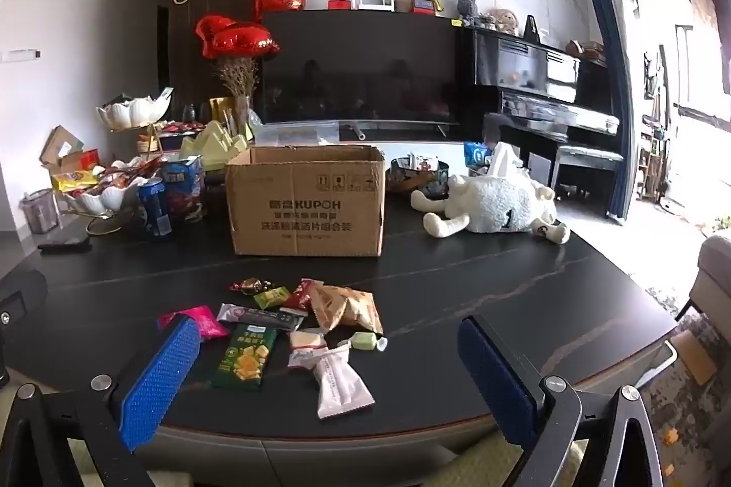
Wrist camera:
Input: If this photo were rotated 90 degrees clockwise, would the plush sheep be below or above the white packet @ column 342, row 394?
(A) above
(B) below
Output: (B) below
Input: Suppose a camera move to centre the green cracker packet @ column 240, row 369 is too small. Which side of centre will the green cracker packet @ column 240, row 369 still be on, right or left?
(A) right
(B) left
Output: (B) left
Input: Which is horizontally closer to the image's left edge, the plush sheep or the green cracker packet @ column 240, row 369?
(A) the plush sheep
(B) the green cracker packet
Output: (B) the green cracker packet
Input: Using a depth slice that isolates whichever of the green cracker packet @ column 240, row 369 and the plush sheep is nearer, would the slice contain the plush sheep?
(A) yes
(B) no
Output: (B) no
